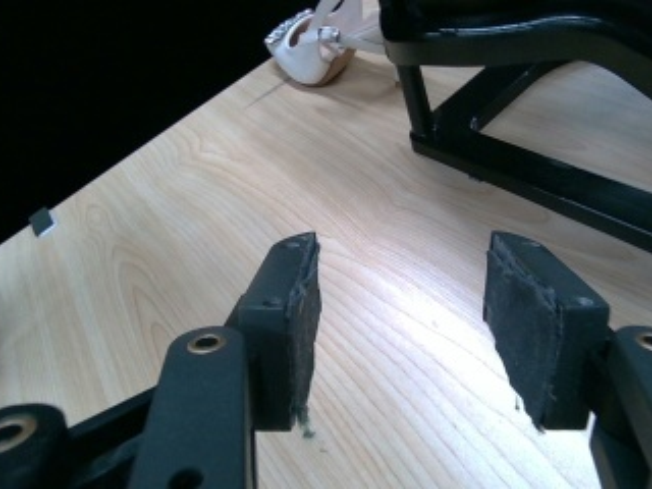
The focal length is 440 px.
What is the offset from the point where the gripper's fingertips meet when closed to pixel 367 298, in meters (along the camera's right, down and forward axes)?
(0.006, 0.026, 0.156)

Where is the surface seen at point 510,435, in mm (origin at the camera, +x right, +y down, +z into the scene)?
(82, 85, 189)

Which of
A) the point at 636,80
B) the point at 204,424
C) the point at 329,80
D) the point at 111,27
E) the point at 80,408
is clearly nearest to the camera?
the point at 204,424

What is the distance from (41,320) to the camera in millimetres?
379

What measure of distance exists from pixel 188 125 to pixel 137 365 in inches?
11.90

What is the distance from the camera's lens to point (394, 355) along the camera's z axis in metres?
0.236

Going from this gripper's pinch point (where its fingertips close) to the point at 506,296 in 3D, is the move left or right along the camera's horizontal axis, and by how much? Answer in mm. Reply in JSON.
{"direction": "right", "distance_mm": 19}

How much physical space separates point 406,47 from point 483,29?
0.152ft

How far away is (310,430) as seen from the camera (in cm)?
22.8

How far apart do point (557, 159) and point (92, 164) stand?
23.64 inches

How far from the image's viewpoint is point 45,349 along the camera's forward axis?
13.95 inches

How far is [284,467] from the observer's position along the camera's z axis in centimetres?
22.2

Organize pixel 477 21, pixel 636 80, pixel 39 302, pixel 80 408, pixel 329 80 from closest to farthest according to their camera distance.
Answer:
1. pixel 636 80
2. pixel 477 21
3. pixel 80 408
4. pixel 39 302
5. pixel 329 80

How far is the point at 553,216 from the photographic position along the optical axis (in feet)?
0.827

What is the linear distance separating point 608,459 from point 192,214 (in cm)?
37.3

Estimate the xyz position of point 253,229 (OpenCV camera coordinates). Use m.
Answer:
(-0.055, -0.012, 0.352)

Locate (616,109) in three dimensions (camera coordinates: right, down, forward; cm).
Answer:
(20.0, -9.4, 28.6)

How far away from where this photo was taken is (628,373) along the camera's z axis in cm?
6.1

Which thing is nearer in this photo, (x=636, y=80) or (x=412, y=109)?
(x=636, y=80)

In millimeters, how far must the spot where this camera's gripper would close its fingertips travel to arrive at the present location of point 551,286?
41

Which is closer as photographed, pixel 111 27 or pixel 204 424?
pixel 204 424

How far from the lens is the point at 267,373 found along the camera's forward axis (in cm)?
7.4

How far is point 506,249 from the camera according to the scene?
9.3 cm

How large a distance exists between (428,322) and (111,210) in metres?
0.351

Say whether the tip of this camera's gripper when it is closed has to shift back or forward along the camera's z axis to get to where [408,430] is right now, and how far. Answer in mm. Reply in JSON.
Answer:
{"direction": "forward", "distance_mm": 97}

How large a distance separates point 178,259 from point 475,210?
0.758 feet

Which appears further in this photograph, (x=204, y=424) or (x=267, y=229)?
(x=267, y=229)
